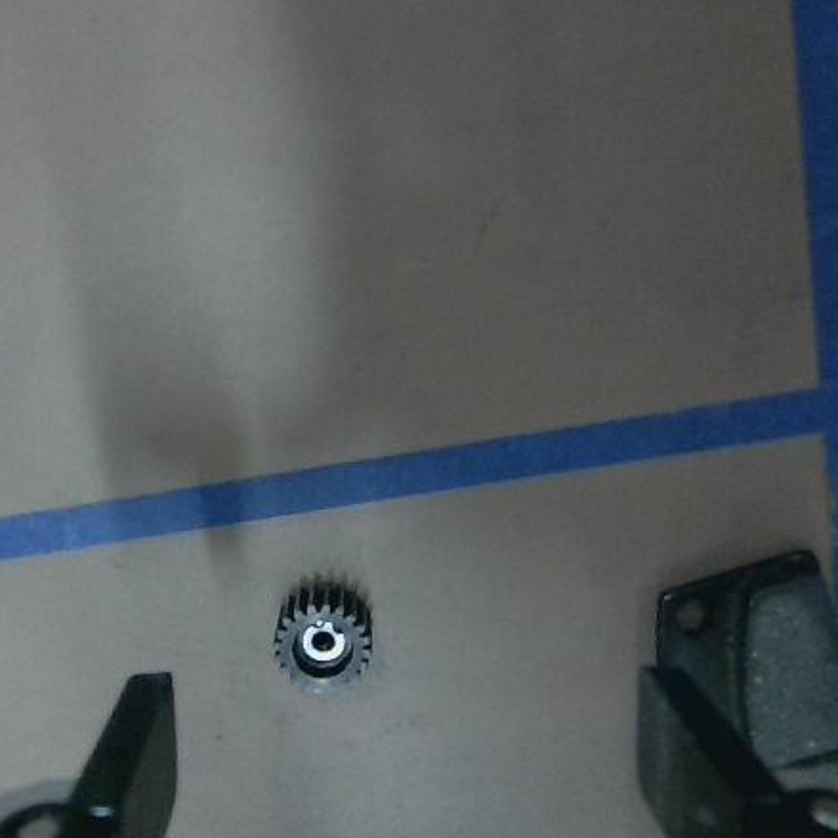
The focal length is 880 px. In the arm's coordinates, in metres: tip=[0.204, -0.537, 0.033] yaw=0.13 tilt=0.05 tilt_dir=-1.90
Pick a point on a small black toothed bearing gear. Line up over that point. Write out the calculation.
Small black toothed bearing gear: pixel (321, 638)
Spot straight below the gripper: (393, 609)
Gap right in the image: about -0.016 m
Gap up in the image: about -0.004 m
Image right, in the arm's axes = (cos(yaw), sin(yaw)) = (cos(0.13), sin(0.13)) = (0.992, 0.130)
Image up, in the arm's axes = (-sin(yaw), cos(yaw)) = (-0.130, 0.992)
Move = gap right * image right + gap up * image up = -0.016 * (0.992, 0.130) + (-0.004) * (-0.130, 0.992) = (-0.015, -0.006) m
Goal = tip + move = (0.204, -0.537) + (-0.015, -0.006) = (0.189, -0.543) m
Distance to move = sqrt((-0.015)^2 + (-0.006)^2) = 0.016 m
Lined up to begin with (within 0.02 m)? 0.016 < 0.02, so yes
